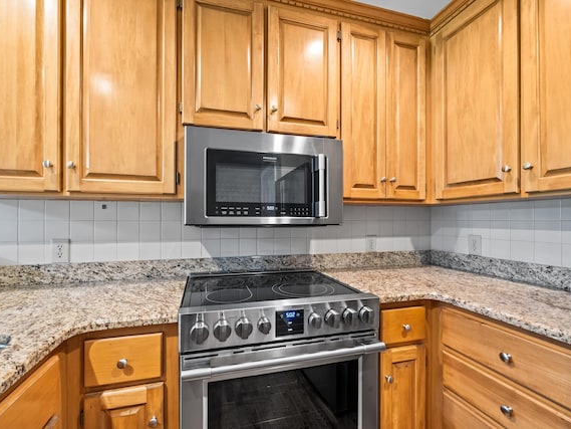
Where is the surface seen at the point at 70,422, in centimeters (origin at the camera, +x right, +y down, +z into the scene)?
(-68, 65, 92)

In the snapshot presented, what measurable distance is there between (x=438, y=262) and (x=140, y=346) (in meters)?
1.86

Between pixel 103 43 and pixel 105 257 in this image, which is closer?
pixel 103 43

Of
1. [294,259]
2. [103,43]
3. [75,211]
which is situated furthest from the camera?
[294,259]

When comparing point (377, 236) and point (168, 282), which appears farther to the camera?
point (377, 236)

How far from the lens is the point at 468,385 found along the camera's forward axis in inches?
47.6

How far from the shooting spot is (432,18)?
1.75 metres

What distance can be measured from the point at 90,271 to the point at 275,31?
1.52 meters

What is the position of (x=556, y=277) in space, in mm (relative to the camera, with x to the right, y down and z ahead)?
(1273, 297, 1417)

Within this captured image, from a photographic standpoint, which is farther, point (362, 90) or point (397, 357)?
point (362, 90)

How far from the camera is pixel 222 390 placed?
106 cm

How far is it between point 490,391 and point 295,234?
1.14 meters

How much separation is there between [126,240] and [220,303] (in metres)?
0.74

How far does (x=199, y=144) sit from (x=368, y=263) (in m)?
1.31

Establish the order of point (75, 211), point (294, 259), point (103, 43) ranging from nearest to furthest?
point (103, 43), point (75, 211), point (294, 259)

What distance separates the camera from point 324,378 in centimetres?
119

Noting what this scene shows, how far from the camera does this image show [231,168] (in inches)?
53.1

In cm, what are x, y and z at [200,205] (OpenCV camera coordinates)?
(-38, -4, 130)

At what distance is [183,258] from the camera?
1642mm

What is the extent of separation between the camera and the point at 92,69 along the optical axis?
123cm

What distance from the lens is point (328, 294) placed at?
129cm

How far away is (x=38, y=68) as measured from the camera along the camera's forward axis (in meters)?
1.17

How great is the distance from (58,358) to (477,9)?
2256 millimetres
